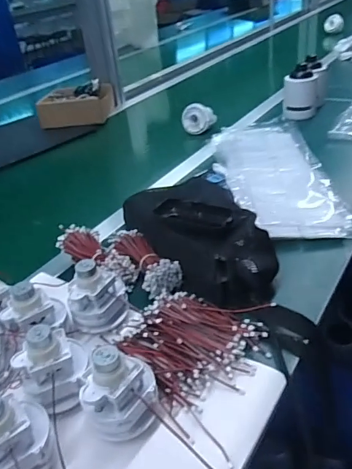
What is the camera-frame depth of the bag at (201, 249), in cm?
56.9
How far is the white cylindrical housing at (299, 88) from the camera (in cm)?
103.8
